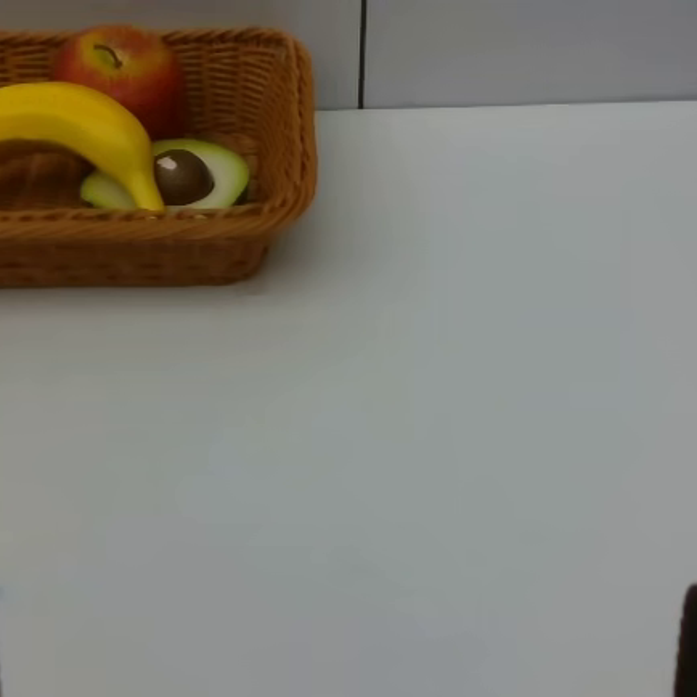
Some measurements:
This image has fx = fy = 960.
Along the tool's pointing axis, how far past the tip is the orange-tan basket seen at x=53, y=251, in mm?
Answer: 369 mm
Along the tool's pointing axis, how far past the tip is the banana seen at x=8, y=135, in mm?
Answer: 410 mm
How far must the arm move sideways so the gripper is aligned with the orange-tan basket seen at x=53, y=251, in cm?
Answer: left: 12.8 cm
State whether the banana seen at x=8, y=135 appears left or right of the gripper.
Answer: left
